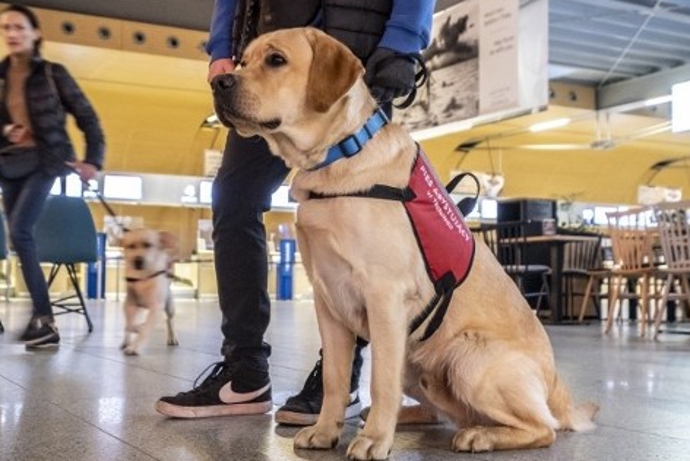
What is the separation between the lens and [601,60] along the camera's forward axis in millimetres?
18124

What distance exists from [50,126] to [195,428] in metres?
3.37

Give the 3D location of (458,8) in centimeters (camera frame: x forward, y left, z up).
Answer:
(1008, -131, 258)

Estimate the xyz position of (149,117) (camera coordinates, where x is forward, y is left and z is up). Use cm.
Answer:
(1930, 438, 253)

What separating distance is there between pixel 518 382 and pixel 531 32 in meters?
8.39

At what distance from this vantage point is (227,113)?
2.00 metres

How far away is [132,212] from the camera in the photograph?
19866mm

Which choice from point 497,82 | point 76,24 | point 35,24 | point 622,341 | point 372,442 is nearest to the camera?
point 372,442

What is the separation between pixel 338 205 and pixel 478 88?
7.91 m

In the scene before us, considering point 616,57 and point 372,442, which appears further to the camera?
point 616,57

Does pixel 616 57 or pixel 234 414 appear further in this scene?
pixel 616 57

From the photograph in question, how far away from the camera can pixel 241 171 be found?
260cm

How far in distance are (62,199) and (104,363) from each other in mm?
3605

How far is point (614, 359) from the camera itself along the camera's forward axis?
5.13 m

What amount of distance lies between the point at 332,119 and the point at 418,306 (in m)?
0.50

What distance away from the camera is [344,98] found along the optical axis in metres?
2.05

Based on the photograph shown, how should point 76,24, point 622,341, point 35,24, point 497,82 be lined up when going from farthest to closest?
1. point 76,24
2. point 497,82
3. point 622,341
4. point 35,24

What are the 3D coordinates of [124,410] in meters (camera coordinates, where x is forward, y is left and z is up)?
(2.67, 0.68, -0.56)

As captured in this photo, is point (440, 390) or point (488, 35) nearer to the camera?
point (440, 390)

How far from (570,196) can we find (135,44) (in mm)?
15249

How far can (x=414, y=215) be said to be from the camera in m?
2.07

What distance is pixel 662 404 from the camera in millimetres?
3083

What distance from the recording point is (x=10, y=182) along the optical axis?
523 centimetres
